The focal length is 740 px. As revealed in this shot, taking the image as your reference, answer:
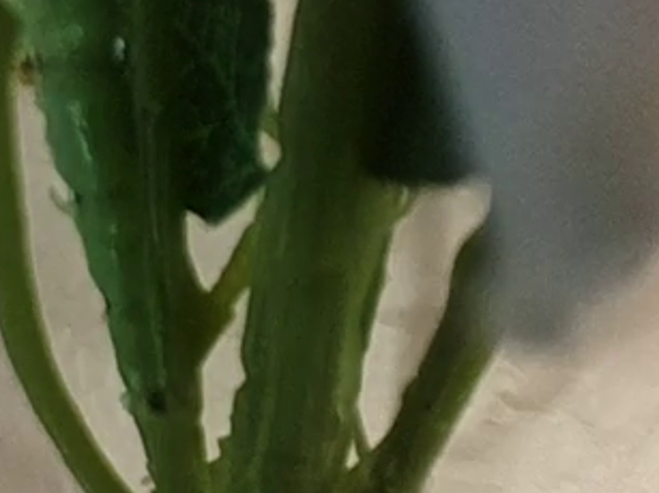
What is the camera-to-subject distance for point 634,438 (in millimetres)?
169

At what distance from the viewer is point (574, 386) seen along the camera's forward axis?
17.4cm

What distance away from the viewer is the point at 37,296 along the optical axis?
248 millimetres

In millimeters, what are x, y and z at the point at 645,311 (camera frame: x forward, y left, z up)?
(163, -74, -15)

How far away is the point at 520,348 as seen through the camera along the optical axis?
178 millimetres

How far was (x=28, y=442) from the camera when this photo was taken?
0.883ft

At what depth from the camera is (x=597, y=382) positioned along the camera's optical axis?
0.171 metres

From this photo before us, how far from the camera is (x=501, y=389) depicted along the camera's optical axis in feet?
0.599

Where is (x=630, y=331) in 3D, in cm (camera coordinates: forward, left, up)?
(16.5, -7.1, -2.0)

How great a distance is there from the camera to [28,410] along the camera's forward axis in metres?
0.264

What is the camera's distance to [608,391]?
0.170 metres
